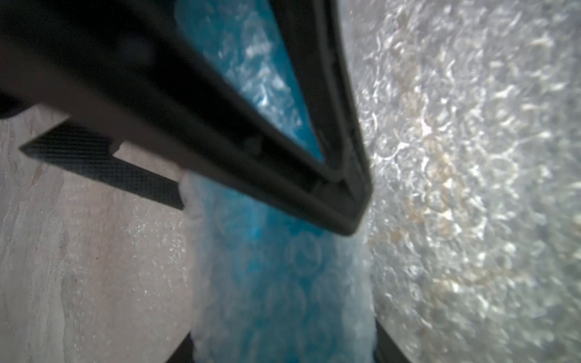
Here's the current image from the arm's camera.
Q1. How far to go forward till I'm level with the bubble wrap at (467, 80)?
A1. Close to 0.025 m.

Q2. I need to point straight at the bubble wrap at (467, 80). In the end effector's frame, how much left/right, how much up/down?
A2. It's 0.070 m to the right and 0.087 m up.

